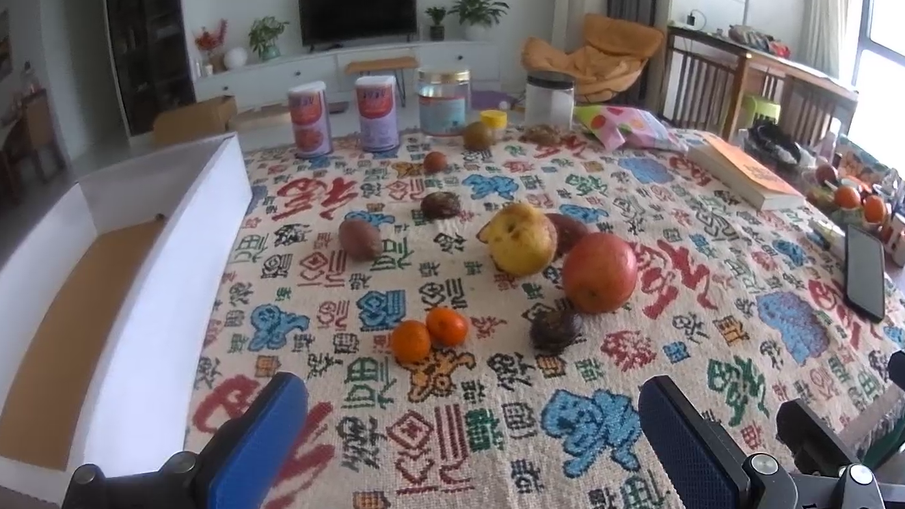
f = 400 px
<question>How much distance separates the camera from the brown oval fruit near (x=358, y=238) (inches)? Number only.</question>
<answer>15.0</answer>
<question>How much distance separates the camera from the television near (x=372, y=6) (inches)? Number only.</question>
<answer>94.7</answer>
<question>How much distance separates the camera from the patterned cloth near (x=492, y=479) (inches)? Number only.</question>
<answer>8.9</answer>
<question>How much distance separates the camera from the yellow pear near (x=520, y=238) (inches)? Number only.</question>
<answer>13.8</answer>
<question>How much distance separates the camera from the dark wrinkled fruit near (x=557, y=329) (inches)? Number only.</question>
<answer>11.6</answer>
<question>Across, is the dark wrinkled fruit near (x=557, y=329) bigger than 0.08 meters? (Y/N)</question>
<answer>N.</answer>
